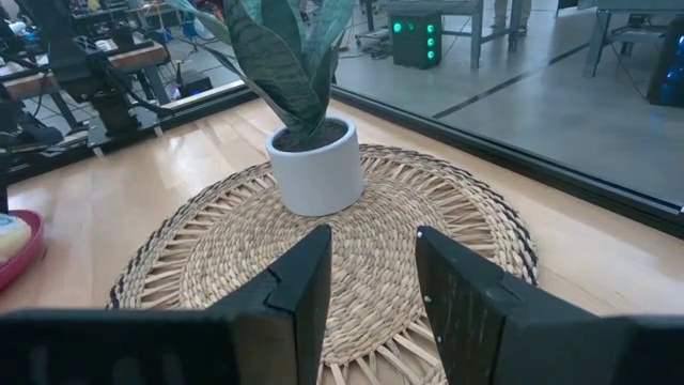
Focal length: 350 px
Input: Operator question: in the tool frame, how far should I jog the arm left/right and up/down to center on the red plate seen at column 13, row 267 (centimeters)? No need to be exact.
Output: left by 35, then down by 15
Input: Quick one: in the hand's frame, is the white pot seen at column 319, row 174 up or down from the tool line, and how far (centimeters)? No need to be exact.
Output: down by 5
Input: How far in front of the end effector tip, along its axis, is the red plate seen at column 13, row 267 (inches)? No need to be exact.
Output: 8
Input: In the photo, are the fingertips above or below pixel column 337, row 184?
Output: Below.
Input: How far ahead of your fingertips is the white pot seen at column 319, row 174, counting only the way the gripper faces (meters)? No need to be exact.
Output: 0.23
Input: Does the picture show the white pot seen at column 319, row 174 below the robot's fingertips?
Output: No.
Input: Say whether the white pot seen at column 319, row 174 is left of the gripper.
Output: Yes.
